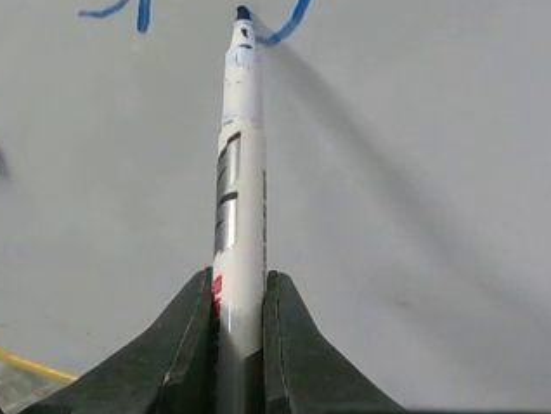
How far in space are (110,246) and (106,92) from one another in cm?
6.6

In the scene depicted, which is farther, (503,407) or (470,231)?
(503,407)

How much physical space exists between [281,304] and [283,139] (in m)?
0.06

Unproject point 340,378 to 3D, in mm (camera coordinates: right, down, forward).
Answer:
(9, 23, 92)

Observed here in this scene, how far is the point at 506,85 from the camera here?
0.15 metres

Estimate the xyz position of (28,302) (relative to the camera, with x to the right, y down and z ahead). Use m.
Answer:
(-0.100, 0.039, 0.274)

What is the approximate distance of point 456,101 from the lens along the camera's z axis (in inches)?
6.08

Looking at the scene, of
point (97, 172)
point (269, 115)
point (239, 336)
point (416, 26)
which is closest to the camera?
point (239, 336)

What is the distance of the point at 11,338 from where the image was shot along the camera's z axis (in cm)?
30.0

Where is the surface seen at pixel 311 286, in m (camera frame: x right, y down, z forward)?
(0.011, 0.025, 0.215)

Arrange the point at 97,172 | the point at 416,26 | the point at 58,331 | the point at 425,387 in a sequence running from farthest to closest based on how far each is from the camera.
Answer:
the point at 58,331
the point at 425,387
the point at 97,172
the point at 416,26

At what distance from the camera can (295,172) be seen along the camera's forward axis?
0.18m

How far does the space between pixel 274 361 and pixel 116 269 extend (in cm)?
15.1

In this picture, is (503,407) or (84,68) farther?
(503,407)

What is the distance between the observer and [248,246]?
125 millimetres

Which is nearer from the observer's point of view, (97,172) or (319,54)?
(319,54)

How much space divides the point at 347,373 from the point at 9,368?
1.101 feet

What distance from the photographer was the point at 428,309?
20.5 cm

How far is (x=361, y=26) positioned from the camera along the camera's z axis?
14.9 centimetres

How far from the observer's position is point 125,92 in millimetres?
183

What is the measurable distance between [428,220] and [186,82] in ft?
0.24

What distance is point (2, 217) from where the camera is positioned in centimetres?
24.0

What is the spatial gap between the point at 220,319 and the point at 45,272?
6.17 inches
